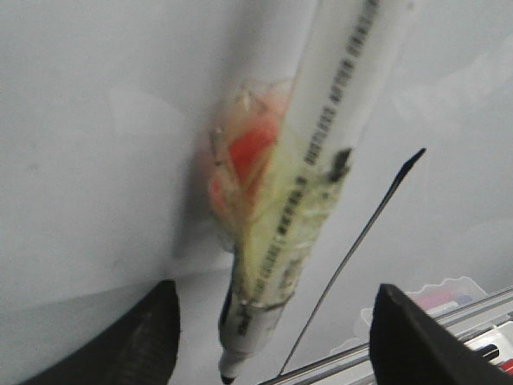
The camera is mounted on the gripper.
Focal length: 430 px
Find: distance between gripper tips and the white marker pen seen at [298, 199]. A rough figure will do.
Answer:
0.04 m.
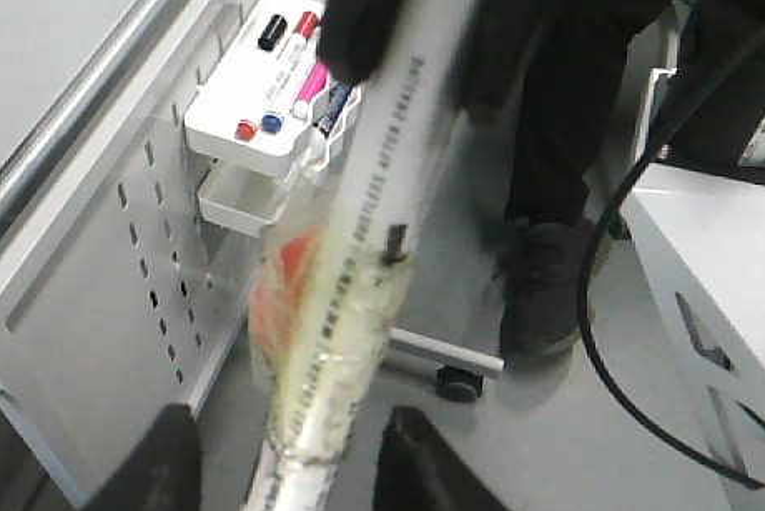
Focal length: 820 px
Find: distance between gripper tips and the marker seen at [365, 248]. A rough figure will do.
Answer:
0.03 m.
